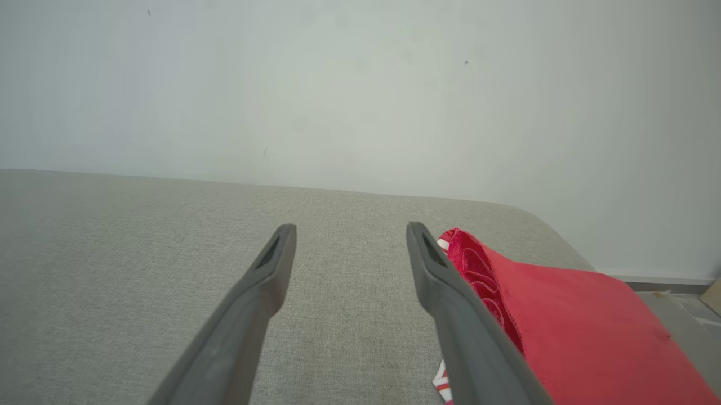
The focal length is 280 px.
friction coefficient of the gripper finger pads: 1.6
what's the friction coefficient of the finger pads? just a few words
1.6
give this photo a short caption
gripper above a grey surface by a wall
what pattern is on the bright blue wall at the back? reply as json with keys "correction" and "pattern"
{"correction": "the wall is white, not bright blue", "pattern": "none, it's plain with a few small marks"}
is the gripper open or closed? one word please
open
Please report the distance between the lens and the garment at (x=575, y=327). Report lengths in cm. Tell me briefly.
The garment at (x=575, y=327) sits about 19.7 cm away.
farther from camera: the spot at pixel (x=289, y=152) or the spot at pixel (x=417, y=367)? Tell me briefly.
The spot at pixel (x=289, y=152) is more distant.
